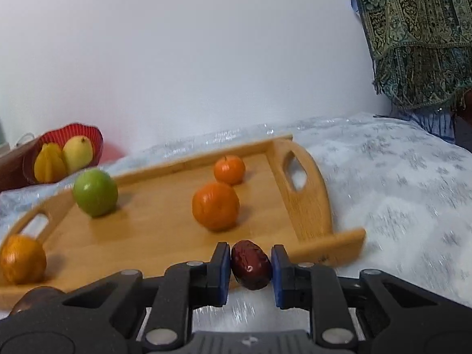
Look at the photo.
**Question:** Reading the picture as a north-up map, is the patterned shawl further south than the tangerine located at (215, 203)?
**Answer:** no

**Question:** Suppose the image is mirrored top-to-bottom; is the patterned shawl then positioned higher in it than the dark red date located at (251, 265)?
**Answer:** no

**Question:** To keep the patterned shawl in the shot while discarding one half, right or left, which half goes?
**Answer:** left

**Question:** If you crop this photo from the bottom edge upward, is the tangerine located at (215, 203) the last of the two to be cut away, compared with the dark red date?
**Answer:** yes

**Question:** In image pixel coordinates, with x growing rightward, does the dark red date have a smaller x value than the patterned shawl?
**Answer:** yes

